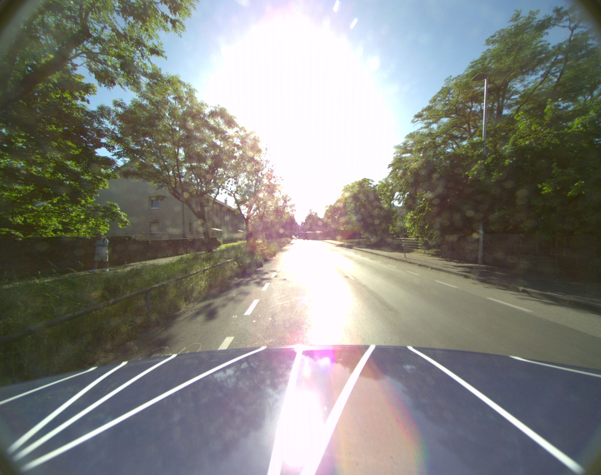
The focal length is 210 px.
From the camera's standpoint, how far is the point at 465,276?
8308 millimetres

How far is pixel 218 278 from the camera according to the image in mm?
7264

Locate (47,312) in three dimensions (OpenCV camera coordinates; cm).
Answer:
(-416, 118, 345)

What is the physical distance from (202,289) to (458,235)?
12981mm

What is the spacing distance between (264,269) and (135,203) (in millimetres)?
20520

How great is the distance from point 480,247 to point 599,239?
12.8 ft

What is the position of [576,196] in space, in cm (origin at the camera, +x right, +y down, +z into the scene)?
(727, -114, 559)

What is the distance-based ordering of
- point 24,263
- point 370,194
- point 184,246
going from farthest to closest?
1. point 370,194
2. point 184,246
3. point 24,263

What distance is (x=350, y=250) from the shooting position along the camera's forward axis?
74.9 ft

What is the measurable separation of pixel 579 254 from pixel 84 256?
60.4ft

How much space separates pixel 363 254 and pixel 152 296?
53.6 ft

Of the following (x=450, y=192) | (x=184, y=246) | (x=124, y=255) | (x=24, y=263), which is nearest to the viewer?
(x=24, y=263)

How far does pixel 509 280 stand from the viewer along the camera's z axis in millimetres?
7343

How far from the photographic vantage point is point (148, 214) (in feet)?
75.2

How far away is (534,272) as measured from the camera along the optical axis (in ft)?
25.5

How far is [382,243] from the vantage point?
26.7 meters

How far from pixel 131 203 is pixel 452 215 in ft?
94.5

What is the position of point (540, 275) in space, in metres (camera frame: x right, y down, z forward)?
(8.56, 1.28, 7.58)

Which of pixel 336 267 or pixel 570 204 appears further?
pixel 336 267

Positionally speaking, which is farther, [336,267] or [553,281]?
[336,267]

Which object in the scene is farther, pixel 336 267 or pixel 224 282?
pixel 336 267

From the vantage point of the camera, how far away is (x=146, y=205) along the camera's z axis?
22888 millimetres

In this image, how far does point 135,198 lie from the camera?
2279 centimetres
